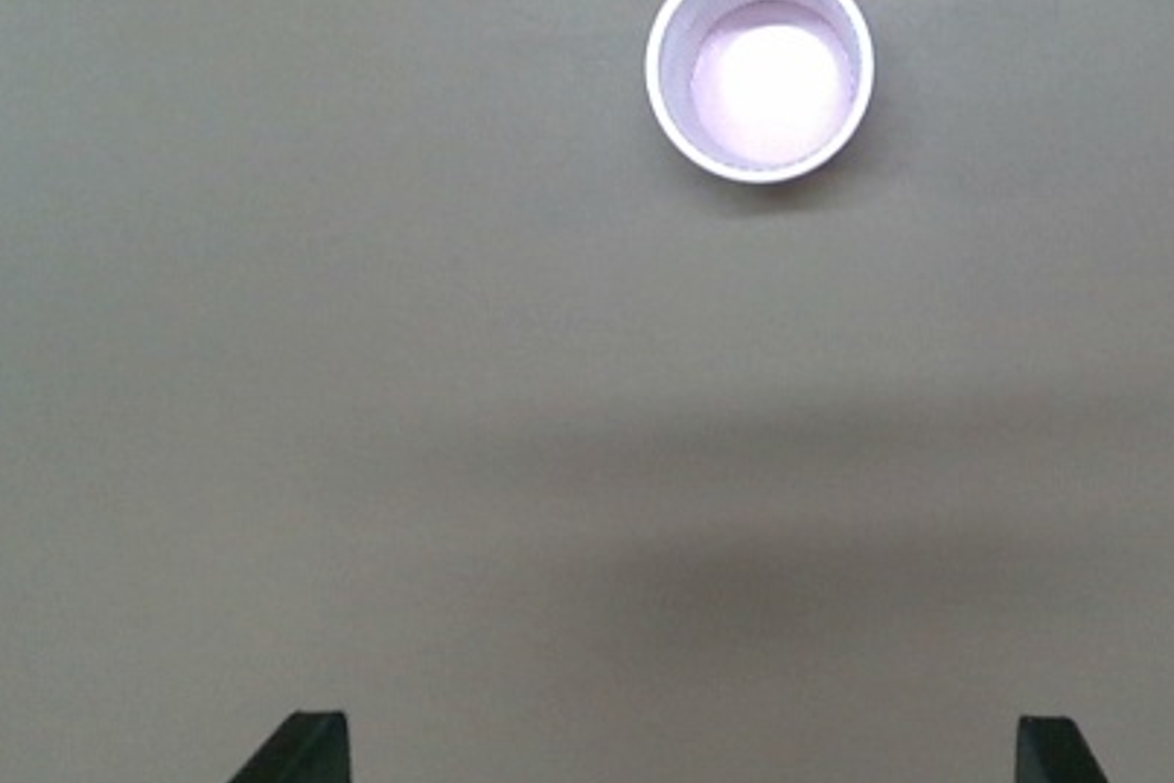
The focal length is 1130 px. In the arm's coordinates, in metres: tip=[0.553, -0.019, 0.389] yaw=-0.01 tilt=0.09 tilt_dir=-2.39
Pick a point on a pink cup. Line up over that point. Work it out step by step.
Pink cup: pixel (755, 68)
Spot straight below the gripper: (787, 323)
Error right in the image: about -0.013 m
Error up in the image: about 0.123 m
Image right, in the arm's axes = (cos(yaw), sin(yaw)) = (cos(-0.01), sin(-0.01)) = (1.000, -0.010)
Image up, in the arm's axes = (-sin(yaw), cos(yaw)) = (0.010, 1.000)
Move = error right * image right + error up * image up = -0.013 * (1.000, -0.010) + 0.123 * (0.010, 1.000) = (-0.012, 0.123) m
New position = tip + move = (0.553, -0.019) + (-0.012, 0.123) = (0.541, 0.104) m
Length of the move = sqrt((-0.012)^2 + 0.123^2) = 0.124 m
Already lined up (within 0.02 m)? 0.124 >= 0.02, so no
